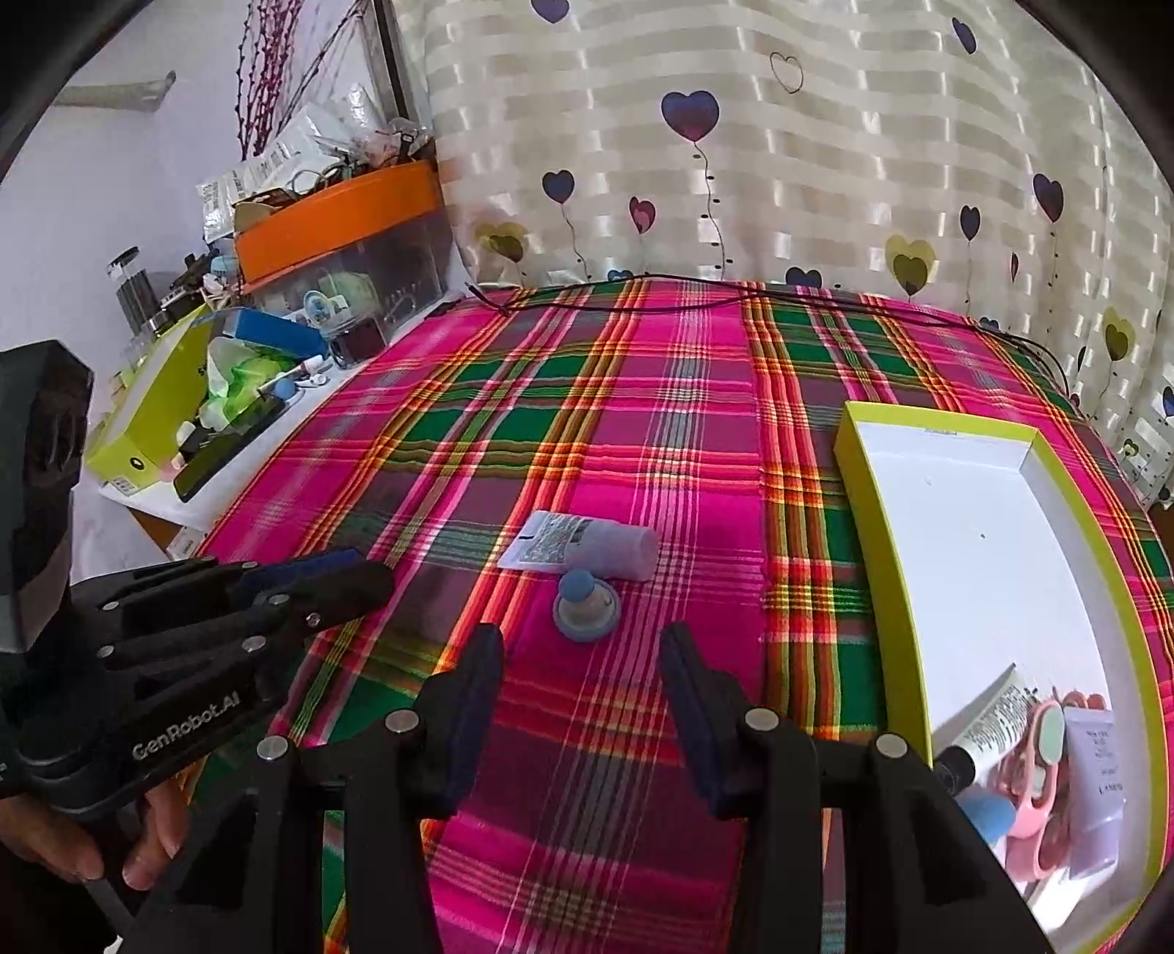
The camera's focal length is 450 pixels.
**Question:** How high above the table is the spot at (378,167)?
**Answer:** It's 0.22m up.

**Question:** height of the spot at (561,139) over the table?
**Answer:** It's 0.19m up.

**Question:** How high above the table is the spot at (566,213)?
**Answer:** It's 0.09m up.

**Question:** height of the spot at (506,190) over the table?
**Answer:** It's 0.14m up.

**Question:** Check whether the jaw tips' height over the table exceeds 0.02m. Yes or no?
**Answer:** yes

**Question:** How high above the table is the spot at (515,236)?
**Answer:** It's 0.07m up.

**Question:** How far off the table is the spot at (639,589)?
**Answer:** Its height is 0.00m.

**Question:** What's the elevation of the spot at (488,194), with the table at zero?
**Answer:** Its height is 0.14m.

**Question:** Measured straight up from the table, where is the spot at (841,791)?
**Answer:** It's 0.07m up.

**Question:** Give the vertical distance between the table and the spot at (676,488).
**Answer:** Its height is 0.00m.

